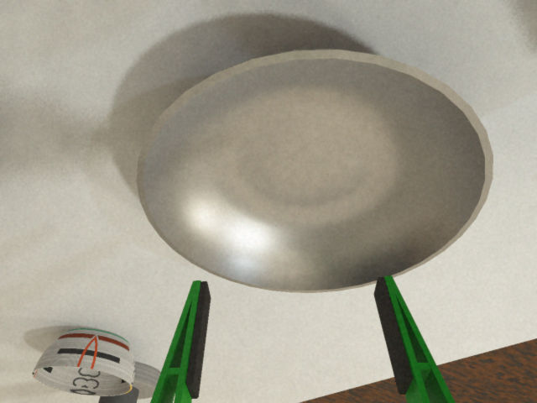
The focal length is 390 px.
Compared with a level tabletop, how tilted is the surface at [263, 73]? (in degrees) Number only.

44

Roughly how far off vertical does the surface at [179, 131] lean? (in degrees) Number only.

42

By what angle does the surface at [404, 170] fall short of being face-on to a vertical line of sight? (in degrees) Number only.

27

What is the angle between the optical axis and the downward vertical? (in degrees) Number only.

48

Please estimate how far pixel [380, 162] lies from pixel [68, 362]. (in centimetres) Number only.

32.3

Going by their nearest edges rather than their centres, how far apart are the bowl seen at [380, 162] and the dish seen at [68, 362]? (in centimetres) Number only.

20.3

